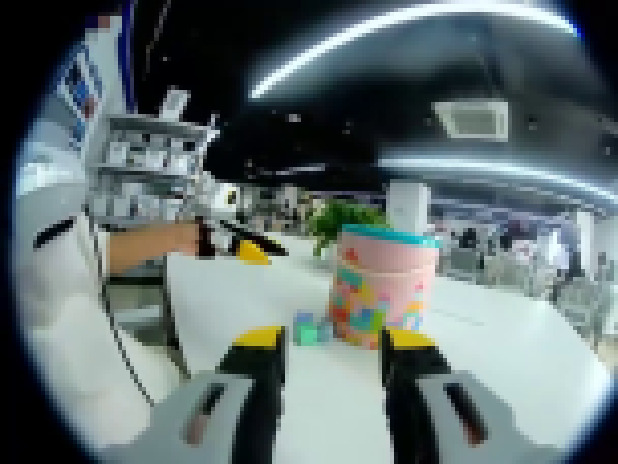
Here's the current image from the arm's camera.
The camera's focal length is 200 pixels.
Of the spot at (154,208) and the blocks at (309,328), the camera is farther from the spot at (154,208).
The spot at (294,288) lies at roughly 0.56 meters from the camera.
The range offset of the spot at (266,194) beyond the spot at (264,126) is 2.68 meters.
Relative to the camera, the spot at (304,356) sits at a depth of 0.26 meters.
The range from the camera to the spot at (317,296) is 0.53 meters.
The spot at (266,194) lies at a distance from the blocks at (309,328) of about 6.39 meters.
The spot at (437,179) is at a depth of 4.67 meters.
